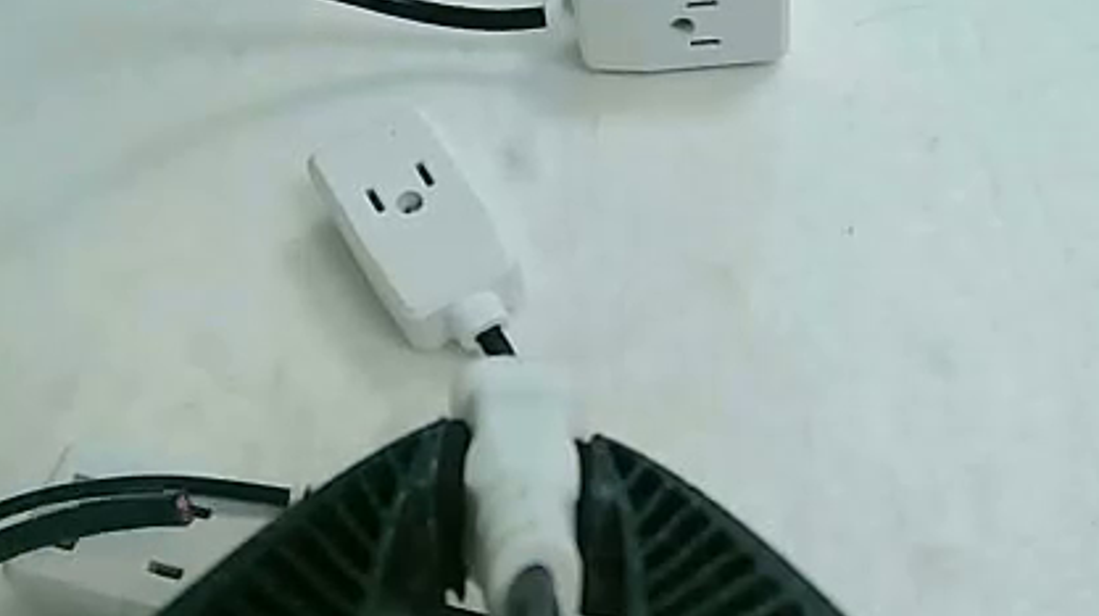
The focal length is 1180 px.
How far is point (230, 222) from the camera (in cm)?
28.2
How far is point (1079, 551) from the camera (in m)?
0.218
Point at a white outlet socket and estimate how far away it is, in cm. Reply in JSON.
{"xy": [415, 222], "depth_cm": 25.1}
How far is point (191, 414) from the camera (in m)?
0.254
